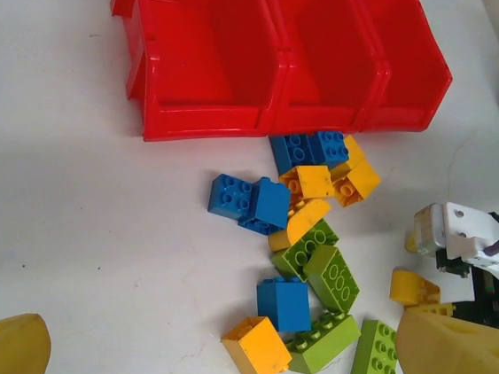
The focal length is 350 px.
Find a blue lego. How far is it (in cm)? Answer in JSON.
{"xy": [283, 301], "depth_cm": 27.9}
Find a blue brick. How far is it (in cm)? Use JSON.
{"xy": [265, 219], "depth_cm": 29.5}
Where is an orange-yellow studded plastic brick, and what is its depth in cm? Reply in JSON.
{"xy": [255, 347], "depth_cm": 25.9}
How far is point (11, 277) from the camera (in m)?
0.24
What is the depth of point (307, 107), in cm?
33.4
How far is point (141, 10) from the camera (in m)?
0.25
